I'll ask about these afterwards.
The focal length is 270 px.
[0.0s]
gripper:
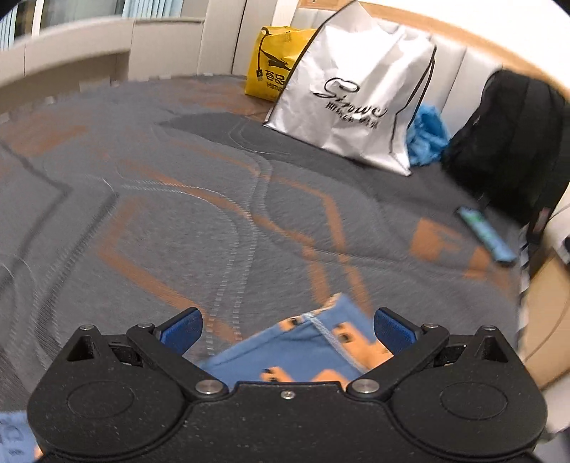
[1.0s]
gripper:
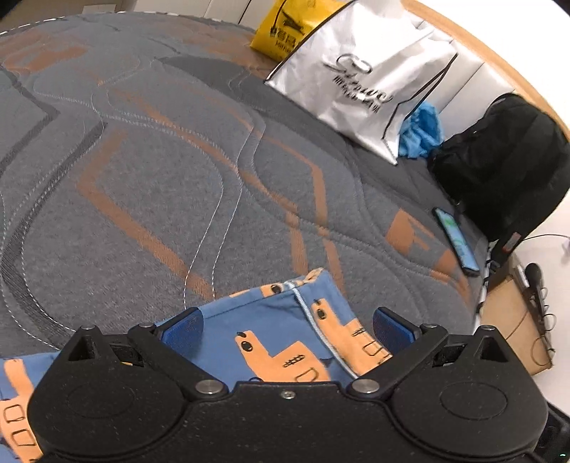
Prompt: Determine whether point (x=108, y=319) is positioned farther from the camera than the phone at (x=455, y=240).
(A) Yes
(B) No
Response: B

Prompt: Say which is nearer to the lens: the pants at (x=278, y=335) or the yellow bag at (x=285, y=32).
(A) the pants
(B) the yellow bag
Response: A

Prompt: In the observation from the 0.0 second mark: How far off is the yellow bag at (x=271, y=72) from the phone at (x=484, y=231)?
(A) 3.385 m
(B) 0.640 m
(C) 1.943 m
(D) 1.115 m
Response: B

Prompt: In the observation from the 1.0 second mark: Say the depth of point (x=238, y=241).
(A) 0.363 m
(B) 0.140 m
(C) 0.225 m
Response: C

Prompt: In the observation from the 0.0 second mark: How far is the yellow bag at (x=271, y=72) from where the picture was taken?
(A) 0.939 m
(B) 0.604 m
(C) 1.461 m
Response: B

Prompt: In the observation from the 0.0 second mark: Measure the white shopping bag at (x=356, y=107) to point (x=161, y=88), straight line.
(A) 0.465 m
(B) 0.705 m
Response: B

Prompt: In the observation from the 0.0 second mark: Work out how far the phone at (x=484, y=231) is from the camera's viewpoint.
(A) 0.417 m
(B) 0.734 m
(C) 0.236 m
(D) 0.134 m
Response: A

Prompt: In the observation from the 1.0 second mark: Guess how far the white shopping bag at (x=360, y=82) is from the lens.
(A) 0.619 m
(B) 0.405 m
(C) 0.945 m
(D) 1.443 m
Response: B

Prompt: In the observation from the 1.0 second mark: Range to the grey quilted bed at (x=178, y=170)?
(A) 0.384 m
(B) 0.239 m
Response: B

